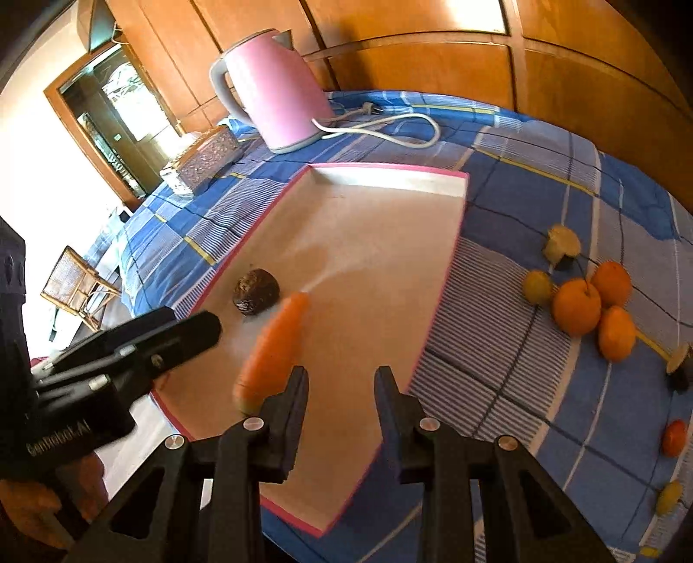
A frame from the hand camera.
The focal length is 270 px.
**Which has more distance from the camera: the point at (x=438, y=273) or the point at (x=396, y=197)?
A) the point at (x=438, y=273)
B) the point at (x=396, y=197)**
B

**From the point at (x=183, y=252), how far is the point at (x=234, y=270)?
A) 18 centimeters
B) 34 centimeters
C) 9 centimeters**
A

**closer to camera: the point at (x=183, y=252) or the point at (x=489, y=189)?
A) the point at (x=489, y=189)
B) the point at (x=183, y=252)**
A

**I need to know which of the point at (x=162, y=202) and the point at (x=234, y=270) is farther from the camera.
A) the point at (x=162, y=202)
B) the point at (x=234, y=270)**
A

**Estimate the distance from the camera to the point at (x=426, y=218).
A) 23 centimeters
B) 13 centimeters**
A

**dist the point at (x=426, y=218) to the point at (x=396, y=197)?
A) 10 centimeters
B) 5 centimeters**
B

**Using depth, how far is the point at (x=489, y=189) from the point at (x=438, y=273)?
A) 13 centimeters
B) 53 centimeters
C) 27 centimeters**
A

